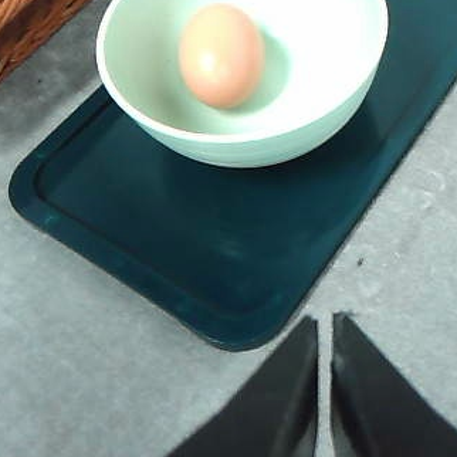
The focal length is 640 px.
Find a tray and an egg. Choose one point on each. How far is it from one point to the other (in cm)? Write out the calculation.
Tray: at (227, 247), depth ≈ 30.3 cm
Egg: at (220, 43), depth ≈ 31.8 cm
Difference in the image plane ≈ 10.0 cm
Depth difference = 31.8 - 30.3 = 1.5 cm
Total distance = sqrt(difference in the image plane^2 + depth difference^2) = sqrt(10.0^2 + 1.5^2) = 10.1 cm
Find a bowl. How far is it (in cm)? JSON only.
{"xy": [315, 3], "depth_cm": 34.0}
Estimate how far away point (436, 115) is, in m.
0.34
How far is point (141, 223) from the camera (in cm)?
31.3
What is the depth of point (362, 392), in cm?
9.2
